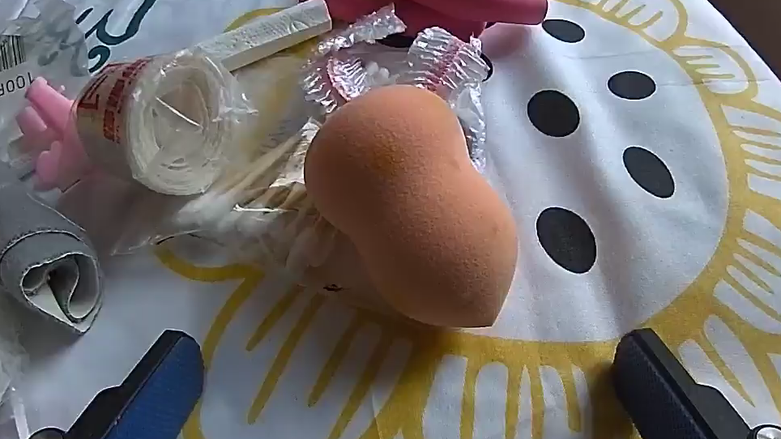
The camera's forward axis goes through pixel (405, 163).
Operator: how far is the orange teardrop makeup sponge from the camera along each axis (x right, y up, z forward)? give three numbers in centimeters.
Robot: -0.4, 0.2, 9.9
